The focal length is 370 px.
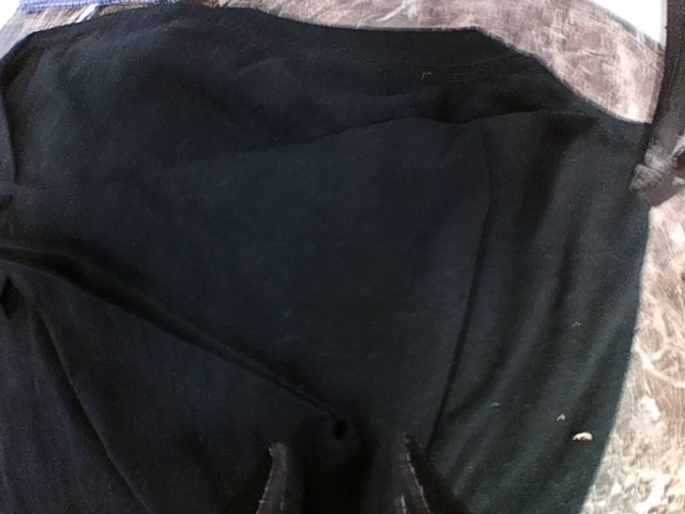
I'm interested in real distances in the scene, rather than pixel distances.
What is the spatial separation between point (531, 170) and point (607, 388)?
8.8 cm

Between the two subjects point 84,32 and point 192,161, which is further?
point 84,32

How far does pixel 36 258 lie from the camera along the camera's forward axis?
0.124m

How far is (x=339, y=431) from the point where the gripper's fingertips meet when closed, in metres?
0.014

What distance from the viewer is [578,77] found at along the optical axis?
13.9 cm

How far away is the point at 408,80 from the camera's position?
0.133m

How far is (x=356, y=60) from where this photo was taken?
13.5 centimetres

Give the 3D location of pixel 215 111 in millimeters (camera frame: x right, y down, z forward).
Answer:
(-47, -59, 134)

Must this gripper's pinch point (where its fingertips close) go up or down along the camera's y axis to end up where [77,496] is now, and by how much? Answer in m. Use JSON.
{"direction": "down", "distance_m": 0.049}

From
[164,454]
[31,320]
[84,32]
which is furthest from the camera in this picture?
[84,32]

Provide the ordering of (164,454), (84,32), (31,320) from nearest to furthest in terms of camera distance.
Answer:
(164,454) < (31,320) < (84,32)

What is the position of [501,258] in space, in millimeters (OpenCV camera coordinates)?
(57, 0, 117)

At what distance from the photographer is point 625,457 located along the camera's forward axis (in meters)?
0.103

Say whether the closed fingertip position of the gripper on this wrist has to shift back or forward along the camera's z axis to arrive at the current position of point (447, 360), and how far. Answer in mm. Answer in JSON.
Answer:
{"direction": "forward", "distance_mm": 19}

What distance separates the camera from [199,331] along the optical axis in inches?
4.62

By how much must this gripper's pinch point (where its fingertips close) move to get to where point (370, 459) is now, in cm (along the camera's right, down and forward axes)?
(0.9, 0.9, 1.1)

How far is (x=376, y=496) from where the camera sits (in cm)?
10.2

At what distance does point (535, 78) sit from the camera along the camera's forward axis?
0.437 ft

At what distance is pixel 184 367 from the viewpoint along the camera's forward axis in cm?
11.3

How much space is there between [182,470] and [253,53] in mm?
164

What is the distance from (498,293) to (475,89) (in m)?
0.083

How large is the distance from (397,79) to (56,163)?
159 mm

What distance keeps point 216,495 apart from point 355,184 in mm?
118

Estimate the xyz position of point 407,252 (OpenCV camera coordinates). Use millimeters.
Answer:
(24, -2, 119)

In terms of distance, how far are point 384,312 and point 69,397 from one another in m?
0.133

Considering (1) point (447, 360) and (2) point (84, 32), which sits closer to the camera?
(1) point (447, 360)

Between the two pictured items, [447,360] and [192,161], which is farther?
[192,161]
